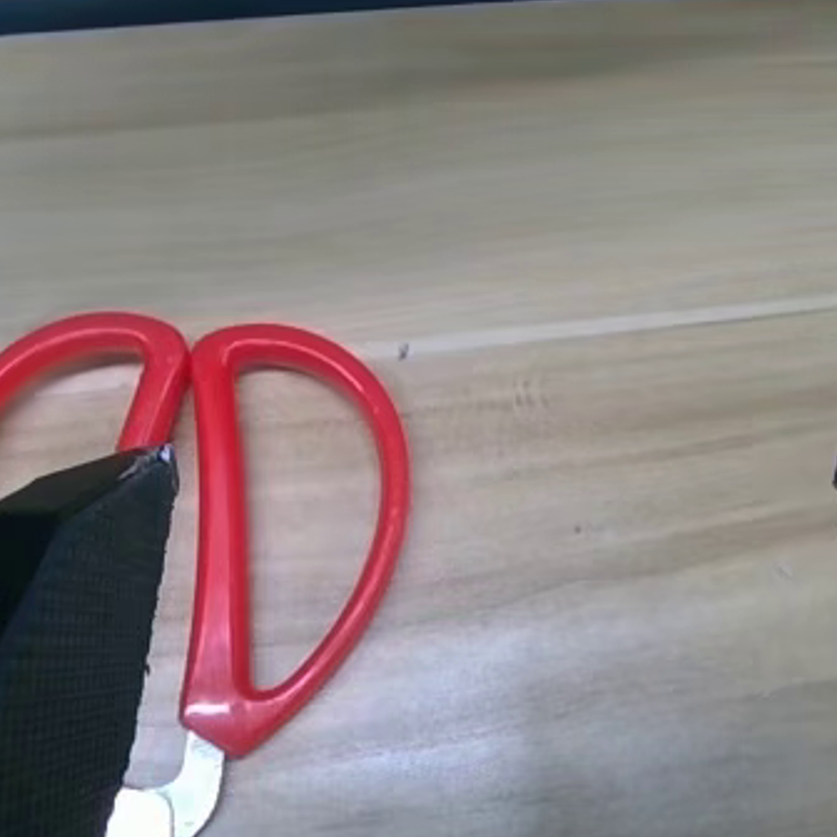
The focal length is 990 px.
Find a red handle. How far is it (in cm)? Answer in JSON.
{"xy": [237, 716], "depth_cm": 18.0}
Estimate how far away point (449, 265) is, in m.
0.232
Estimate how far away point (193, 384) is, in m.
0.212
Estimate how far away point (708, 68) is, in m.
0.265
